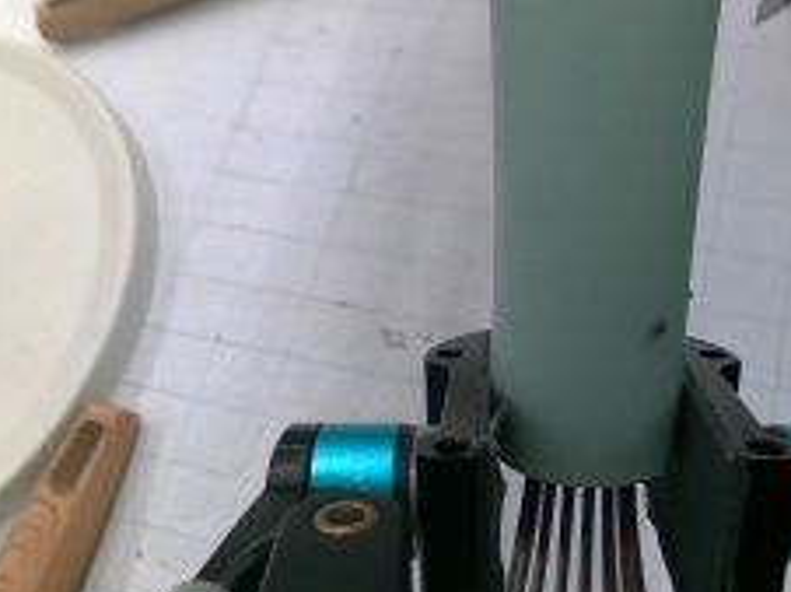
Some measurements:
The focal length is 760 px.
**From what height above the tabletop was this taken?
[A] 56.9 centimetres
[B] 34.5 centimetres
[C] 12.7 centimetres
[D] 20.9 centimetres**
[D]

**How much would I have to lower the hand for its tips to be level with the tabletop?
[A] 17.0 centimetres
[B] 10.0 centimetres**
[B]

